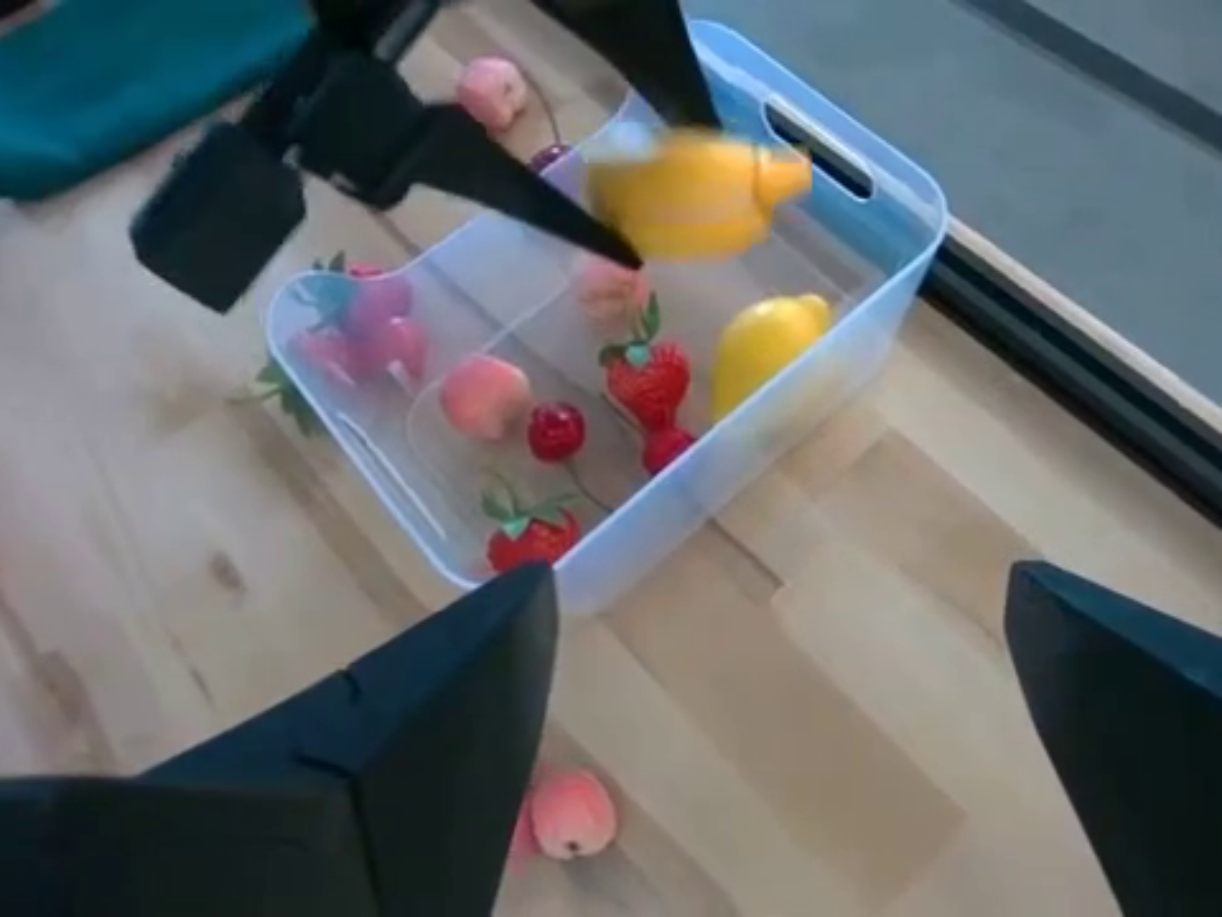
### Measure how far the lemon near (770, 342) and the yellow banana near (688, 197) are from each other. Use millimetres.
80

